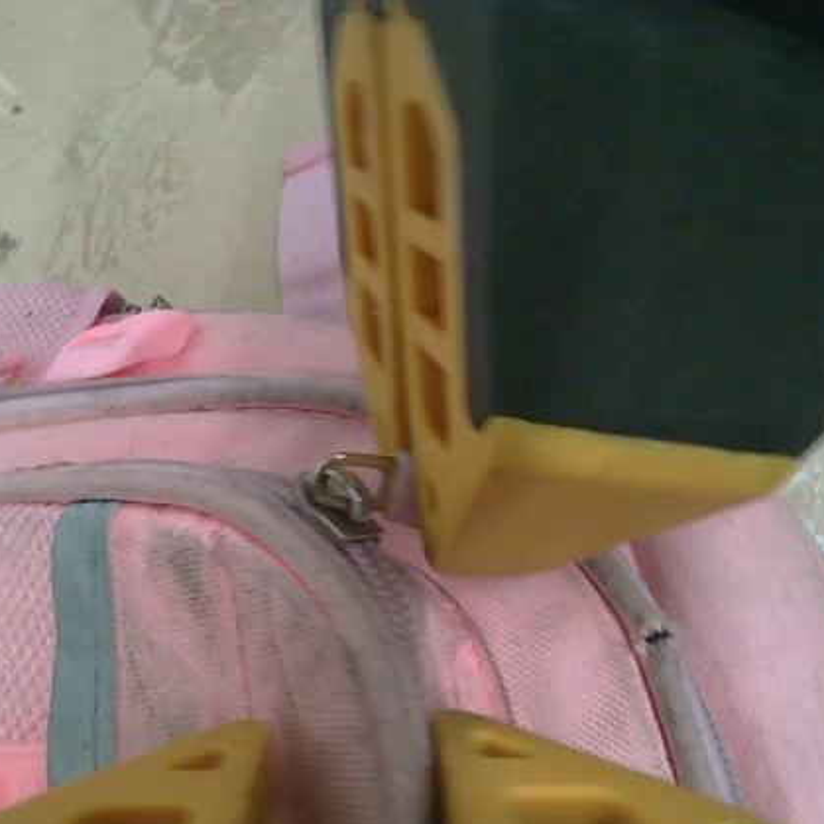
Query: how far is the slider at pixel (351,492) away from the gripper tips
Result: 31 millimetres
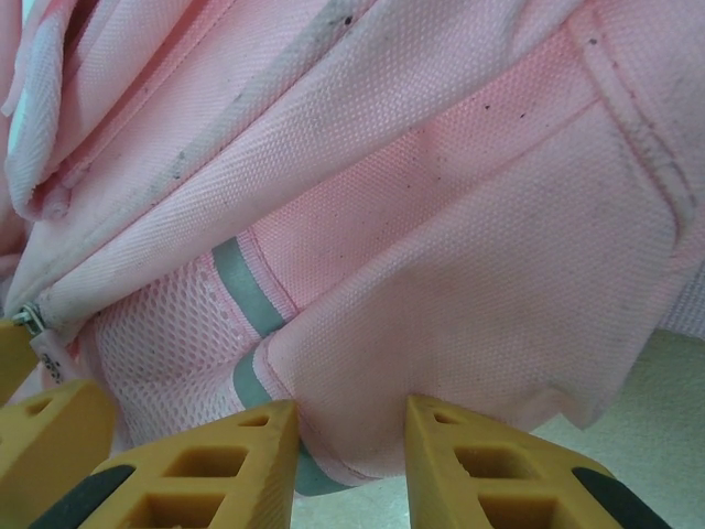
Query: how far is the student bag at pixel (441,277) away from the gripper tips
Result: 38 millimetres
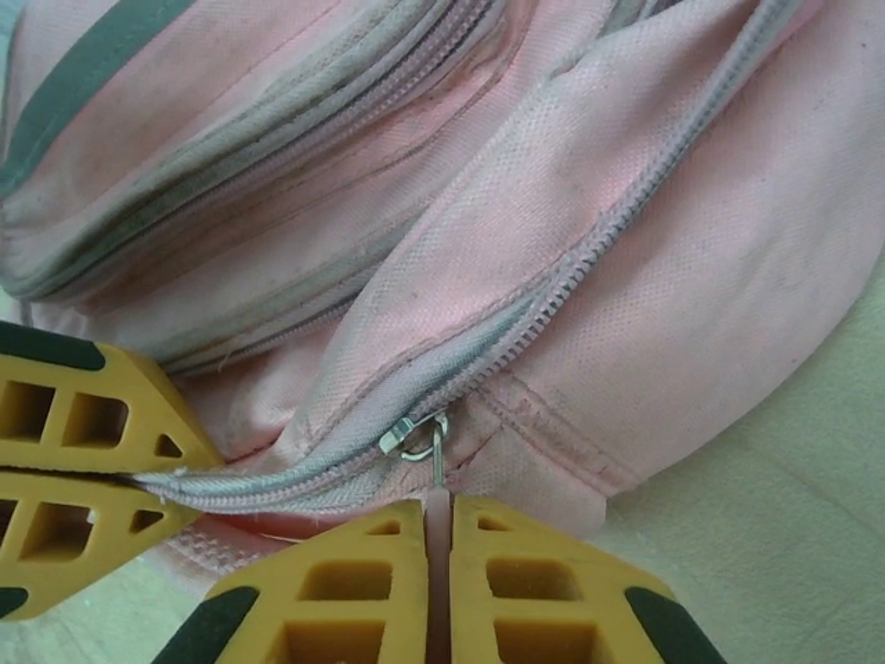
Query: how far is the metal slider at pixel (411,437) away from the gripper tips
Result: 16 millimetres
